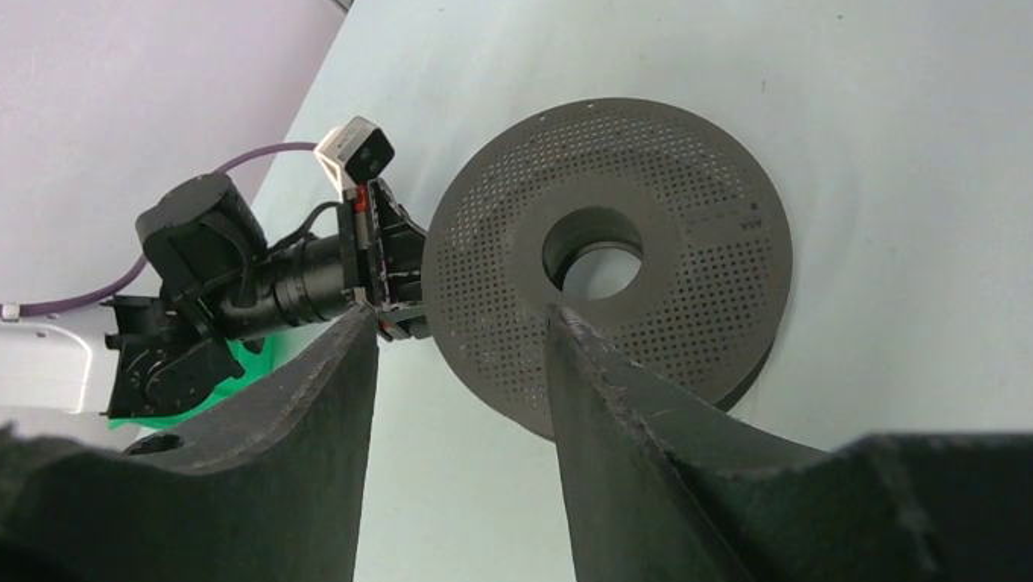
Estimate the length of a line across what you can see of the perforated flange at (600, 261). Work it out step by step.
Real size: about 20.7 cm
Opposite edges: (423, 298), (785, 224)
Apparent size = sqrt((785 - 423)^2 + (298 - 224)^2) = 369 px
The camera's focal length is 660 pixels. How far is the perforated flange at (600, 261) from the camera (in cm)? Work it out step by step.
Depth = focal length * real size / apparent size = 660 * 20.7 / 369 = 37.0 cm
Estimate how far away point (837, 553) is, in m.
0.040
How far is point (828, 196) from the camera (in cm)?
38.6
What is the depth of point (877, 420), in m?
0.320
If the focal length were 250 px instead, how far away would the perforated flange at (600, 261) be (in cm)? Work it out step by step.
Depth = focal length * real size / apparent size = 250 * 20.7 / 369 = 14.0 cm
